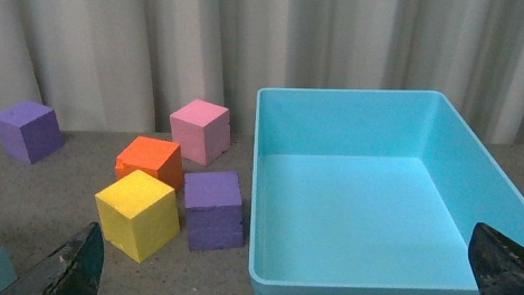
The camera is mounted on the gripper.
(1) Where along the depth axis is the smooth block near 28,126, counting from the camera?
Solution: 59.4 centimeters
(2) For my lab report, what is the width of the smooth block near 28,126?
Solution: 8.2 centimeters
